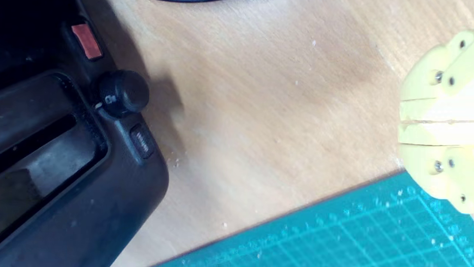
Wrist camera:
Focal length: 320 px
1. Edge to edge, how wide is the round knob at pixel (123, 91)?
Roughly 36 mm.
